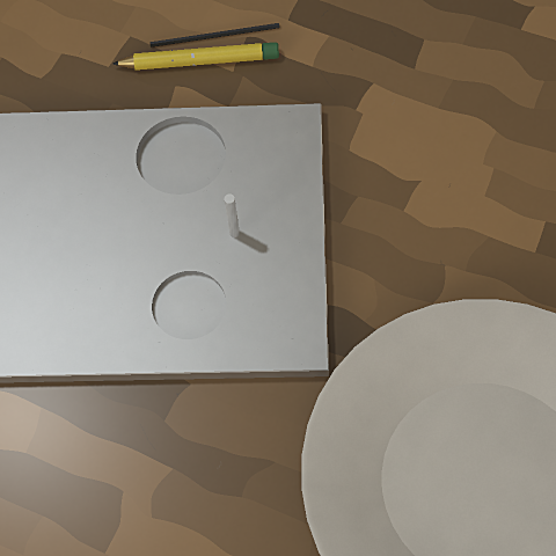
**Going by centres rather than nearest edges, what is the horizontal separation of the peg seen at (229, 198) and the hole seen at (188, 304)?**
approximately 0.05 meters

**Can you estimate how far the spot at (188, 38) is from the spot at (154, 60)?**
approximately 0.03 meters

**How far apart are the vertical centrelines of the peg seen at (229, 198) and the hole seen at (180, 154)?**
approximately 0.06 meters

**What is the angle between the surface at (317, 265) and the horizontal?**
approximately 0 deg

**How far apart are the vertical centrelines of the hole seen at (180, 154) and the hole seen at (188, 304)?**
approximately 0.09 meters

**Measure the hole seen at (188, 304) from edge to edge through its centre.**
approximately 0.04 meters

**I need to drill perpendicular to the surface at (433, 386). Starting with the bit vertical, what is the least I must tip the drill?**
approximately 24 deg

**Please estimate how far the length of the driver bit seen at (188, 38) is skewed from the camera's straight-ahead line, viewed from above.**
approximately 86 deg

